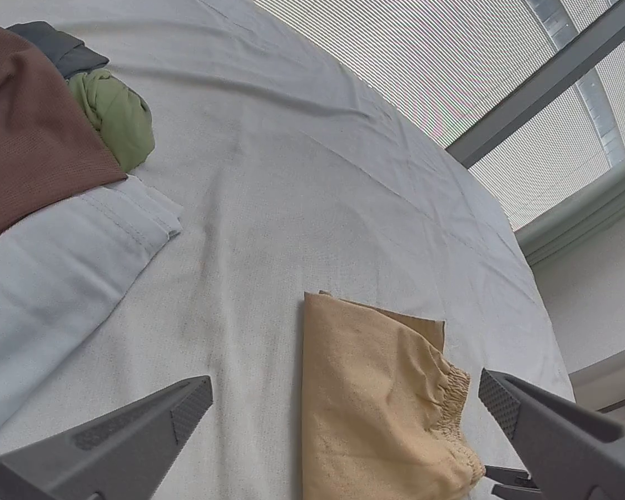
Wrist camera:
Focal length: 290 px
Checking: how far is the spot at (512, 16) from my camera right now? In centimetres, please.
Maybe 79.8 centimetres.
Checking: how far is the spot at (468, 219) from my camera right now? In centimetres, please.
Depth: 82.8 centimetres.
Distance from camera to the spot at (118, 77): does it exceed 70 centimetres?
no
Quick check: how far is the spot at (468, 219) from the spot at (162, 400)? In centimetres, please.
Estimated: 93.6 centimetres.
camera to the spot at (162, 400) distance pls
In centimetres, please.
The spot at (162, 400) sits about 7.2 centimetres away.
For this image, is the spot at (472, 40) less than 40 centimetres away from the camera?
no
